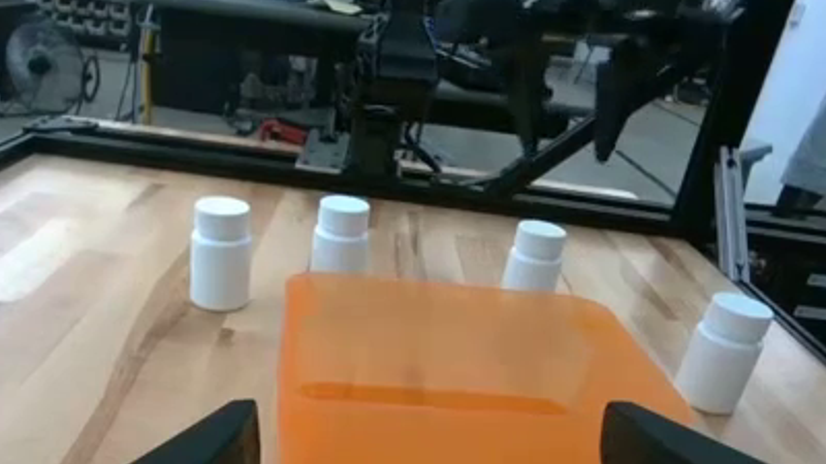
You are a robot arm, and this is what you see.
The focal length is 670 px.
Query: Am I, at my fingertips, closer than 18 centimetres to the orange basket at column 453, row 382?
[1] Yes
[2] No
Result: [2] No
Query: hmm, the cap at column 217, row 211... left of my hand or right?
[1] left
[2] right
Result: [1] left
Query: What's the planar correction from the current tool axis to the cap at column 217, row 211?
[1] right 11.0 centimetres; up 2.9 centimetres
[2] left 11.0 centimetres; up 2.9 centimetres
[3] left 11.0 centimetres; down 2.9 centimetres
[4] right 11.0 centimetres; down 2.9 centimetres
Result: [3] left 11.0 centimetres; down 2.9 centimetres
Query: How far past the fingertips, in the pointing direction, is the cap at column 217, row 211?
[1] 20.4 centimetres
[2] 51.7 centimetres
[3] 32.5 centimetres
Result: [3] 32.5 centimetres
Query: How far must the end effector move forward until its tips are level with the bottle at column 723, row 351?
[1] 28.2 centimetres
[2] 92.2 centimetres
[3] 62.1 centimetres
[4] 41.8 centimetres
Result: [1] 28.2 centimetres
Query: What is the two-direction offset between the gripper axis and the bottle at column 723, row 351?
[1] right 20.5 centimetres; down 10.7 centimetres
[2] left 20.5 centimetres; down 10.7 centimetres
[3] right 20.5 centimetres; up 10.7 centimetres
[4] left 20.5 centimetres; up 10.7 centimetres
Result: [1] right 20.5 centimetres; down 10.7 centimetres
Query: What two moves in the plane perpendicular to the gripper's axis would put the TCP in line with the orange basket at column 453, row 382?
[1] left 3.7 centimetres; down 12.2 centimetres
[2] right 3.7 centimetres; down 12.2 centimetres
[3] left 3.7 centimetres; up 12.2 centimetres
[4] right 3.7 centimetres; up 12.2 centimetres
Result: [2] right 3.7 centimetres; down 12.2 centimetres
